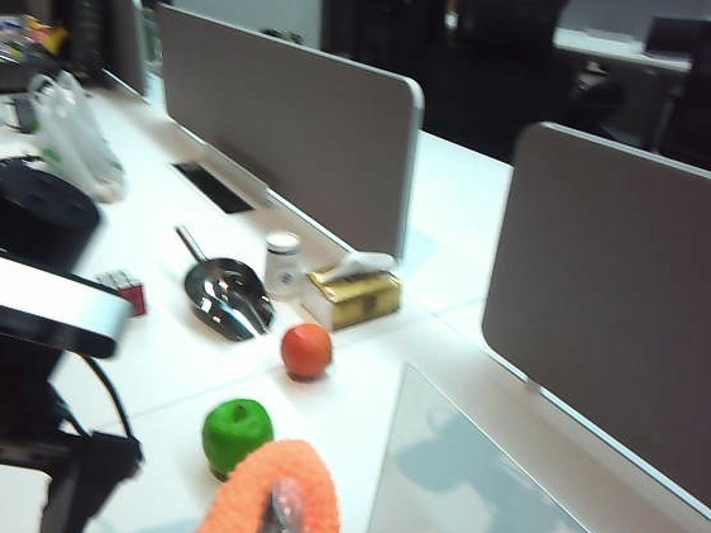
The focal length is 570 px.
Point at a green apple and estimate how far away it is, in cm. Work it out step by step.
Position in the image: (237, 427)
Opposite edges: (206, 455), (263, 406)
Apparent size = √((263 − 206)² + (455 − 406)²) = 75 px
Physical size ≈ 7.9 cm
Distance from the camera = focal length × physical size / apparent size = 570 × 7.9 / 75 = 60.0 cm
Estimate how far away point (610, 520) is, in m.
0.613
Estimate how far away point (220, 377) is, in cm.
79.1
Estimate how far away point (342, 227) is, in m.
1.121
